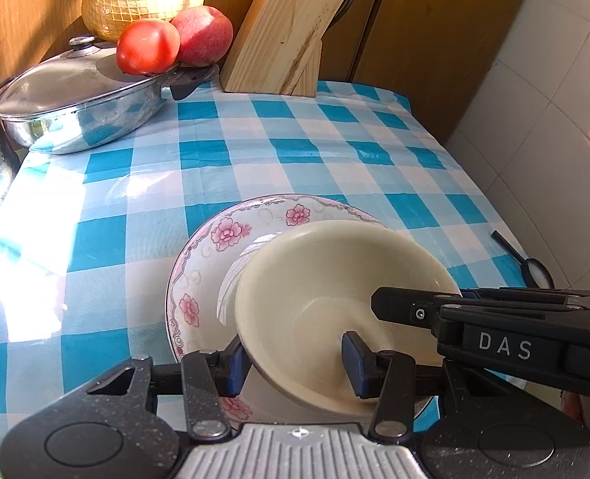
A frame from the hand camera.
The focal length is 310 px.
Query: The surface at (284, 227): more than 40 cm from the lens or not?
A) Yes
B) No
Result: B) No
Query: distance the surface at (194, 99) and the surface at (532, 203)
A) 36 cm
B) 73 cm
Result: B) 73 cm
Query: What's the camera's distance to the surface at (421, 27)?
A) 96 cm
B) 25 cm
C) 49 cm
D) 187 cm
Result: C) 49 cm
